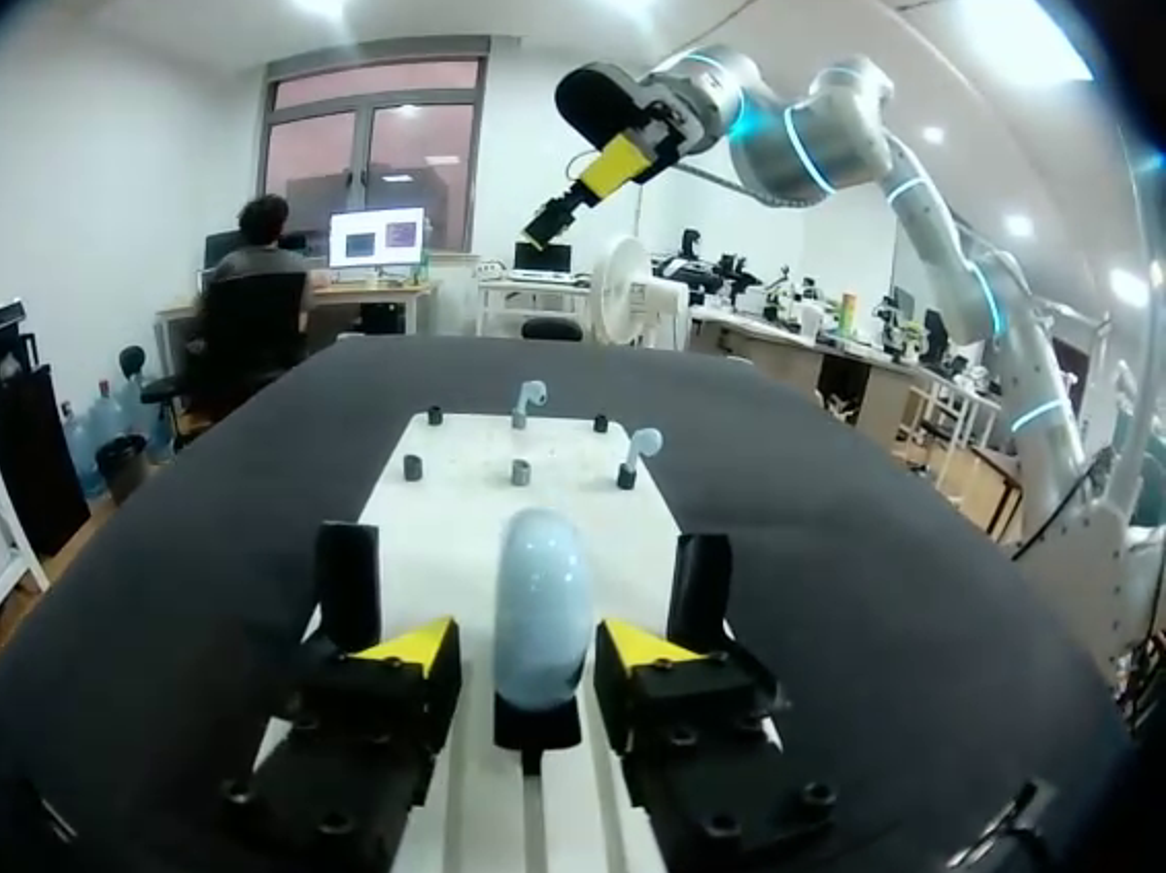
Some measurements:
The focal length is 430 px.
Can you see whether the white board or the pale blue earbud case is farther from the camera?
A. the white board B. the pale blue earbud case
A
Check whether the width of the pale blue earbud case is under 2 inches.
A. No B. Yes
B
